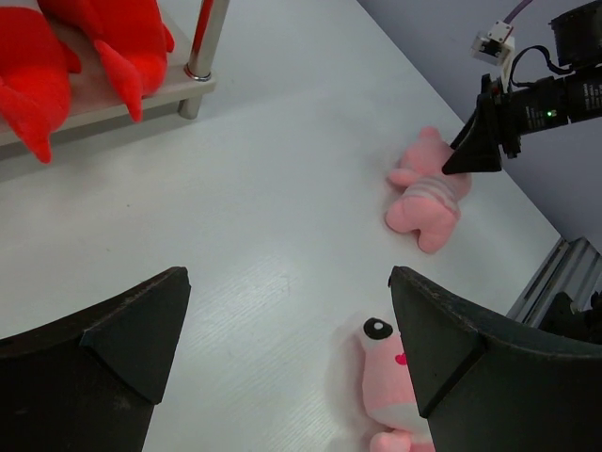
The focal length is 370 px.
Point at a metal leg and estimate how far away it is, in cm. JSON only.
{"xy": [212, 16], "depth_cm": 35.5}
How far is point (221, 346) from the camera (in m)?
0.349
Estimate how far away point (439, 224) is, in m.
0.491
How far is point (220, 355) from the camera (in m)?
0.344
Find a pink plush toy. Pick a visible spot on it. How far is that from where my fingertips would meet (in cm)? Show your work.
Where the fingertips would meet: pixel (289, 271), depth ≈ 14.9 cm
Pink plush toy: pixel (427, 209), depth ≈ 48.0 cm
Ahead = object depth − fingertip depth = 48.0 − 14.9 = 33.1 cm
Right of the fingertips ≈ 16.8 cm
Down from the fingertips ≈ -4.5 cm
Total distance = √(ahead² + right² + down²) = √(33.1² + 16.8² + (-4.5)²) = 37.4 cm
